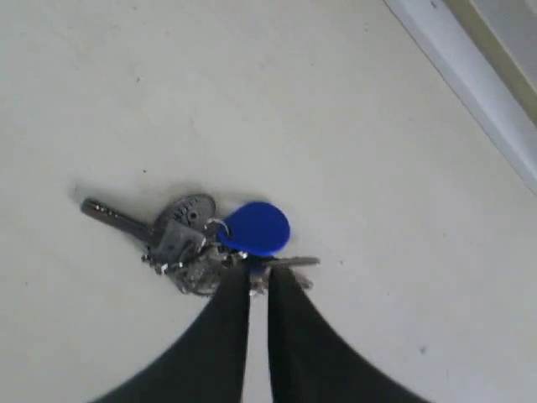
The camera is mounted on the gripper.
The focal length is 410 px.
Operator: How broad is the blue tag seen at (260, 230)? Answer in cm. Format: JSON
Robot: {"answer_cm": 3.5}
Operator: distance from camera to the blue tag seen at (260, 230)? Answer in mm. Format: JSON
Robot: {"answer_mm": 217}
